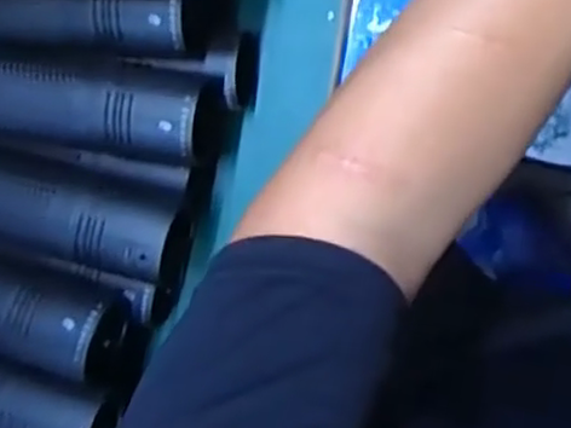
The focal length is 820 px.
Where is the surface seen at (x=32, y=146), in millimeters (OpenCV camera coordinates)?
(-152, -41, 494)

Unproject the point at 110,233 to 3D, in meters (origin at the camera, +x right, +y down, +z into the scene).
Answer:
(-0.103, 0.011, 0.488)

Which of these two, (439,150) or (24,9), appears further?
(24,9)

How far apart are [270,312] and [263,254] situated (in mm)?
25

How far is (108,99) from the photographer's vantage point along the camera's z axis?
18.95 inches

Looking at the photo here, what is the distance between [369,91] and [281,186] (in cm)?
5.5

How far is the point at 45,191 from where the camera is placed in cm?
49.5

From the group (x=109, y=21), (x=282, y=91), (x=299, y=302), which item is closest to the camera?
(x=299, y=302)

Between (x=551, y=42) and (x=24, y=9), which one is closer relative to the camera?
(x=551, y=42)

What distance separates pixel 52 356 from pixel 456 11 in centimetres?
30.7

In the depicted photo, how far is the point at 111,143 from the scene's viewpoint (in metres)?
0.485

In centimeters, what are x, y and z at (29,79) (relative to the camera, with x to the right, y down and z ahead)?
(-15.3, -8.1, 49.2)

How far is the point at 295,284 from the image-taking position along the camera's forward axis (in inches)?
13.20

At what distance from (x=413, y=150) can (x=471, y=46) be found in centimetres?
4.9

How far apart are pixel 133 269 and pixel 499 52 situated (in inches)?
10.01

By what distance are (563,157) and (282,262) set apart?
0.930ft

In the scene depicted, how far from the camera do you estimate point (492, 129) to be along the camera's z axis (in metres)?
0.349

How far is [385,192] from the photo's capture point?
1.106 ft

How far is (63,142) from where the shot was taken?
0.488 meters

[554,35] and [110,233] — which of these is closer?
[554,35]

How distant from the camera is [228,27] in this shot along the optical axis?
0.555 m

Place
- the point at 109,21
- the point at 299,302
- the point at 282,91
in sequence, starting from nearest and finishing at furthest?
1. the point at 299,302
2. the point at 109,21
3. the point at 282,91

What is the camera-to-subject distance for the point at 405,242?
13.67 inches
